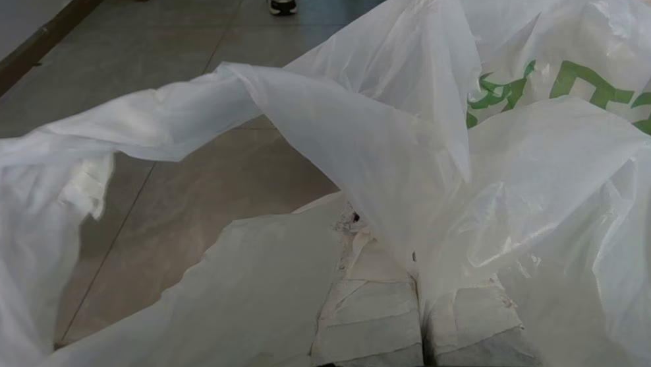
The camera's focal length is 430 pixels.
In this picture, how far from the camera is pixel (165, 3)? 1836 millimetres
Can you tell how far pixel (257, 130) is from the camera? 1204 millimetres
For this image, determine the depth of pixel (99, 233). 990 millimetres
Is the distance from the camera to pixel (254, 183) smaller than the distance from the camera to pixel (126, 47)? Write 1 for yes and 0 for no. 1
